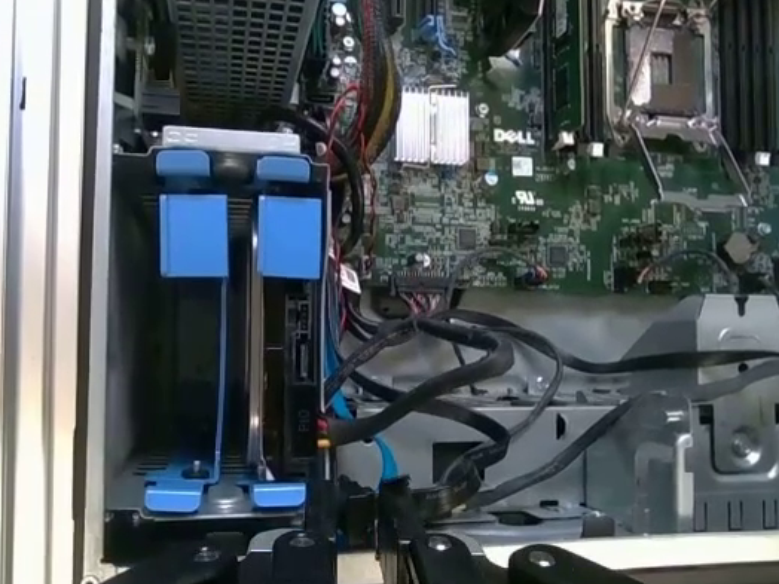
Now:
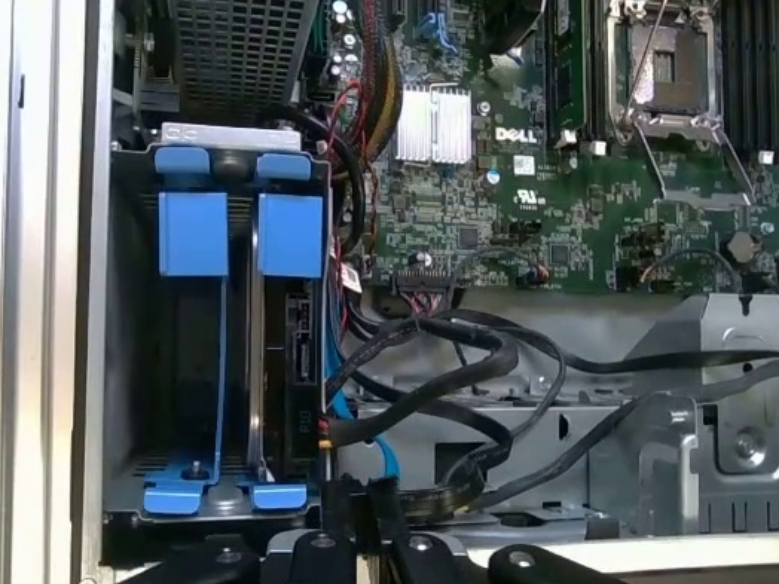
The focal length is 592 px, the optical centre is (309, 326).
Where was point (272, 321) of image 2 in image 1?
[272, 322]
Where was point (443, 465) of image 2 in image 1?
[441, 465]
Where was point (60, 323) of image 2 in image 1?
[61, 323]
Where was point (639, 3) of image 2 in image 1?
[637, 5]
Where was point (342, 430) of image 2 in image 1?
[341, 429]
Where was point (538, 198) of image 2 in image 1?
[536, 199]
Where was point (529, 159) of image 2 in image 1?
[528, 160]
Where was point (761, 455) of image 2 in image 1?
[757, 454]
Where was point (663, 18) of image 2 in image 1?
[661, 20]
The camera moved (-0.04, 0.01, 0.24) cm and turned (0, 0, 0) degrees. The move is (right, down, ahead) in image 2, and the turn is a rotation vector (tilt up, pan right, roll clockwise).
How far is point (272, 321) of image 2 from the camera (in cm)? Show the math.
In image 1: (272, 322)
Lens distortion: small
With the camera's turn undone = (272, 322) rotated by (0, 0, 0) degrees = (272, 322)
Disparity in y = 322 - 321 = 1 px, too small to triangulate
Estimated depth ≈ 19.1 cm
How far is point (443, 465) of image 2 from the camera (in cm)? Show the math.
In image 1: (441, 465)
Lens distortion: small
With the camera's turn undone = (441, 465) rotated by (0, 0, 0) degrees = (441, 465)
Disparity in x = 441 - 443 = -2 px, too small to triangulate
Estimated depth ≈ 25.2 cm
